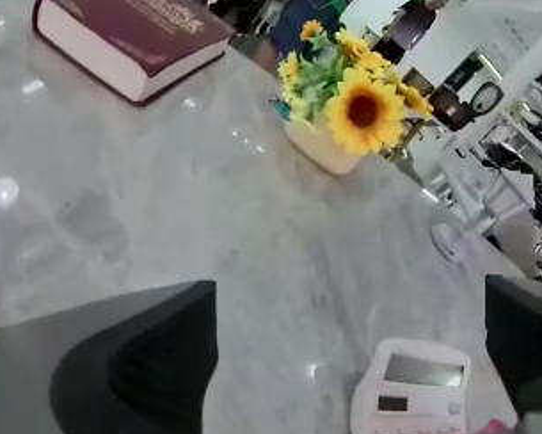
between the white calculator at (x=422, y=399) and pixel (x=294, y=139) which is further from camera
Pixel (x=294, y=139).
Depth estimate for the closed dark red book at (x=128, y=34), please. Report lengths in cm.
22.4 centimeters.
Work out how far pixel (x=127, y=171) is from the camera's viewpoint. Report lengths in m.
0.213 meters.
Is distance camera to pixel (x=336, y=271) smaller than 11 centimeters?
No.
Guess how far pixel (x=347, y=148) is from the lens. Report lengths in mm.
289 millimeters.
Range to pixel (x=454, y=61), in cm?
405.7 centimeters.
